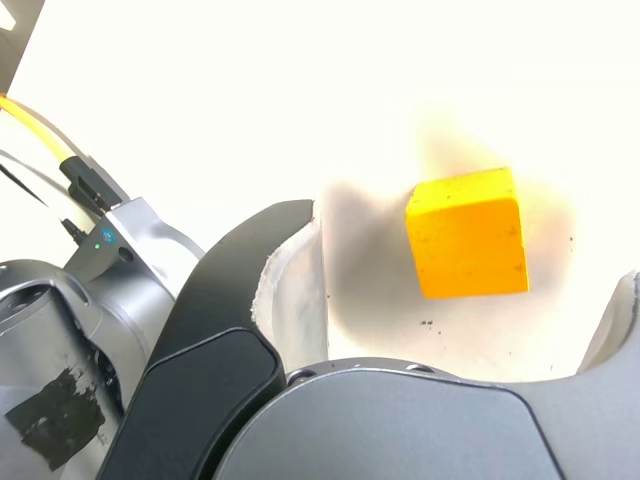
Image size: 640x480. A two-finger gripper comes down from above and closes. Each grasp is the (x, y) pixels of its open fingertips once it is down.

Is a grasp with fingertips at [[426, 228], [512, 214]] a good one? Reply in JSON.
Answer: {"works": false, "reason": "too_narrow"}

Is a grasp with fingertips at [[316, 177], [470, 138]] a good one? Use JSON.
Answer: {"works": false, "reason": "slips"}

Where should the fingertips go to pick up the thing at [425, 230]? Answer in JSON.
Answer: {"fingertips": [[398, 232], [548, 210]]}

